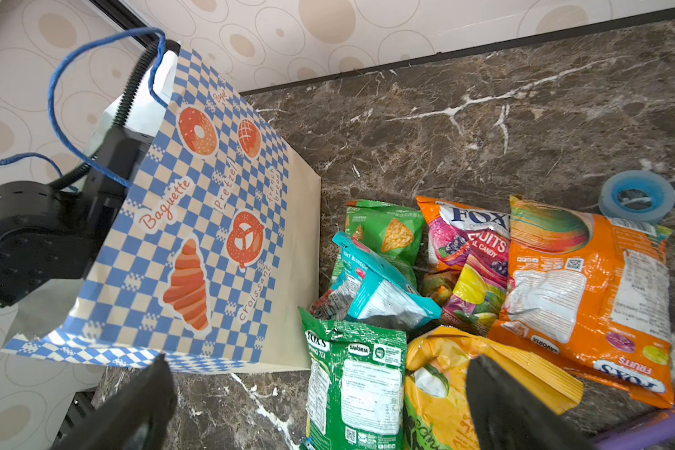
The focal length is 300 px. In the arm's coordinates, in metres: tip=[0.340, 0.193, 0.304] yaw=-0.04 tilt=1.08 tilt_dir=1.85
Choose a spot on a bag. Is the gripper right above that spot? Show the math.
Bag: at (202, 274)
Going straight down, the gripper lands at: (466, 382)
Offset right in the image ≈ -0.149 m
Offset up in the image ≈ 0.072 m
Image right, in the arm's axes = (cos(yaw), sin(yaw)) = (cos(-0.04), sin(-0.04)) = (0.999, -0.040)
Image up, in the arm's axes = (-sin(yaw), cos(yaw)) = (0.040, 0.999)
Move = offset right × image right + offset up × image up = -0.149 × (0.999, -0.040) + 0.072 × (0.040, 0.999) = (-0.146, 0.078) m
Target = tip + move = (0.340, 0.193) + (-0.146, 0.078) = (0.194, 0.271) m
Length of the move = √((-0.146)² + 0.078²) = 0.166 m
Lined up (within 0.02 m)? 0.166 ≥ 0.02, so no
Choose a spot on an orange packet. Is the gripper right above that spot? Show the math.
Orange packet: at (586, 306)
Going straight down, the gripper lands at: (466, 382)
Offset right in the image ≈ 0.113 m
Offset up in the image ≈ 0.050 m
Image right, in the arm's axes = (cos(yaw), sin(yaw)) = (cos(-0.04), sin(-0.04)) = (0.999, -0.040)
Image up, in the arm's axes = (-sin(yaw), cos(yaw)) = (0.040, 0.999)
Move = offset right × image right + offset up × image up = 0.113 × (0.999, -0.040) + 0.050 × (0.040, 0.999) = (0.115, 0.045) m
Target = tip + move = (0.340, 0.193) + (0.115, 0.045) = (0.455, 0.238) m
Length of the move = √(0.115² + 0.045²) = 0.123 m
Lined up (within 0.02 m)? 0.123 ≥ 0.02, so no
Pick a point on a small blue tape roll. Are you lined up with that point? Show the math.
Small blue tape roll: at (640, 180)
Going straight down, the gripper lands at: (466, 382)
Offset right in the image ≈ 0.193 m
Offset up in the image ≈ 0.152 m
Image right, in the arm's axes = (cos(yaw), sin(yaw)) = (cos(-0.04), sin(-0.04)) = (0.999, -0.040)
Image up, in the arm's axes = (-sin(yaw), cos(yaw)) = (0.040, 0.999)
Move = offset right × image right + offset up × image up = 0.193 × (0.999, -0.040) + 0.152 × (0.040, 0.999) = (0.199, 0.144) m
Target = tip + move = (0.340, 0.193) + (0.199, 0.144) = (0.539, 0.337) m
Length of the move = √(0.199² + 0.144²) = 0.246 m
Lined up (within 0.02 m)? 0.246 ≥ 0.02, so no
